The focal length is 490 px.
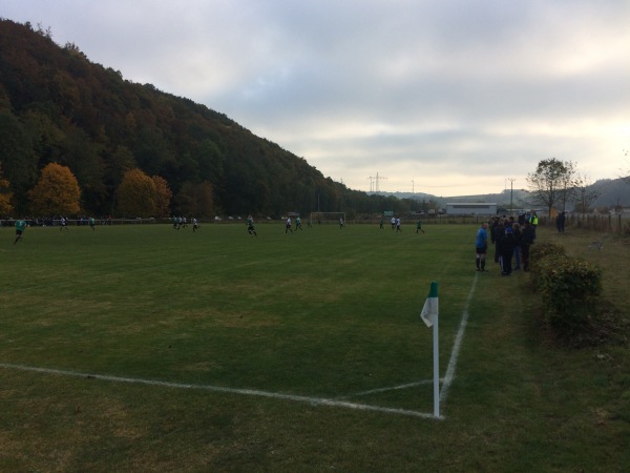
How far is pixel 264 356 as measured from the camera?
7.04m

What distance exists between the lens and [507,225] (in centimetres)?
1700

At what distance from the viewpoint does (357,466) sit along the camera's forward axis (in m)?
4.00

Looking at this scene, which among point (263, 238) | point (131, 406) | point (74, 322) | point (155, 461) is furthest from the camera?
point (263, 238)

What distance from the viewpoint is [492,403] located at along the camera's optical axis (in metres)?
5.24

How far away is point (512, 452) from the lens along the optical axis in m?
4.18

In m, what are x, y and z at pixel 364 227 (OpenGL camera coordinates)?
(6.83, 1.22, -67.00)

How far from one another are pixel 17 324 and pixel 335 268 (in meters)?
10.6

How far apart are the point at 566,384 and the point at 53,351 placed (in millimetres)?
7035

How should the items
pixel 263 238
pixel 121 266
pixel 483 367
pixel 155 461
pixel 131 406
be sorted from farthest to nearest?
pixel 263 238 → pixel 121 266 → pixel 483 367 → pixel 131 406 → pixel 155 461

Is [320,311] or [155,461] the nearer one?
[155,461]

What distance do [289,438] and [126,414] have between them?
71.1 inches

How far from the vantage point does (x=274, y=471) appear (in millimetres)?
3941

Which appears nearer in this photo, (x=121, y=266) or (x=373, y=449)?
(x=373, y=449)

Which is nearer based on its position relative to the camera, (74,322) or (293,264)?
(74,322)

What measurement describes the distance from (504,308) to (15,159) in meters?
85.4

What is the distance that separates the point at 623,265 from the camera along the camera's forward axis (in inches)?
635

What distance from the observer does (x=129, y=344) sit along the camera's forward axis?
7703 millimetres

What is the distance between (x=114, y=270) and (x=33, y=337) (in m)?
8.90

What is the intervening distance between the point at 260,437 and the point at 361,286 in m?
9.19

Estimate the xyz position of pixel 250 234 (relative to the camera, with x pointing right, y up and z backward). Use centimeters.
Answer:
(-564, 14, -4272)

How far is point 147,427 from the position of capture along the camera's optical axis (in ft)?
15.6

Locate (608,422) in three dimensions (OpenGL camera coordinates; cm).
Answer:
(282, -178, -470)
